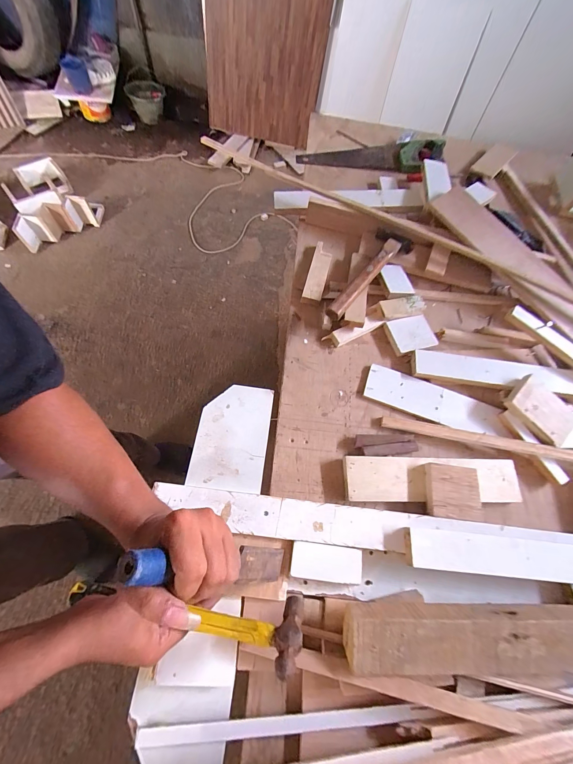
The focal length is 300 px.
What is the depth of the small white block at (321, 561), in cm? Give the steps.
Endpoints: (291, 560), (362, 568)
Actual span ≈ 10.2 cm
Span in pixels = √((362 - 291)² + (568 - 560)²) = 71 px
Distance = focal length · actual span / span in pixels = 300 · 10.2 / 71 = 43.1 cm
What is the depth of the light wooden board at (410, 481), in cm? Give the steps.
Endpoints: (343, 478), (519, 481)
Actual span ≈ 29.1 cm
Span in pixels = √((519 - 343)² + (481 - 478)²) = 176 px
Distance = focal length · actual span / span in pixels = 300 · 29.1 / 176 = 49.6 cm
